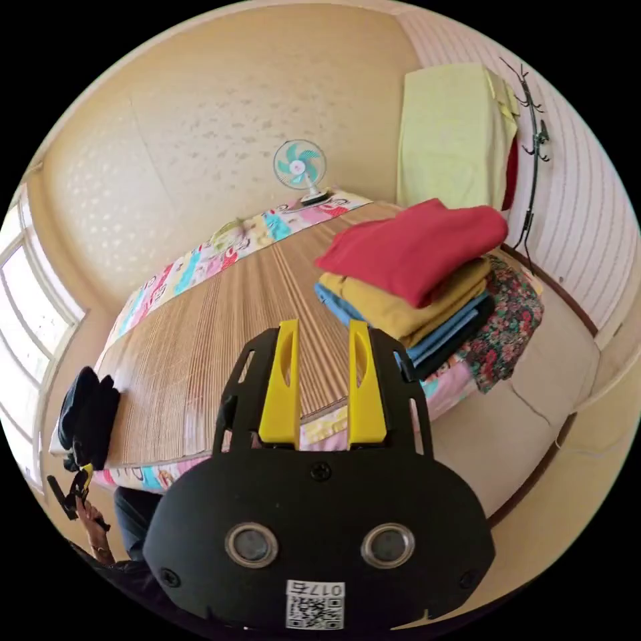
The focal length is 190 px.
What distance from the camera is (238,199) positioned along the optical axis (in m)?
1.211

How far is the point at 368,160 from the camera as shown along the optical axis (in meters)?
1.230

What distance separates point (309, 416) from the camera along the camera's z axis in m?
0.325

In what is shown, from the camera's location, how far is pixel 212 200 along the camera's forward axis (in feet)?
3.735

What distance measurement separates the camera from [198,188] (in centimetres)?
102.9

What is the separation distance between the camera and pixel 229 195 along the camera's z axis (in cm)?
116.5

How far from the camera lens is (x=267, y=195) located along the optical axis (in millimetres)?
1266

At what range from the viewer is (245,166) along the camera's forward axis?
1049mm

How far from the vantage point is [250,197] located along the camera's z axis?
1.229 metres
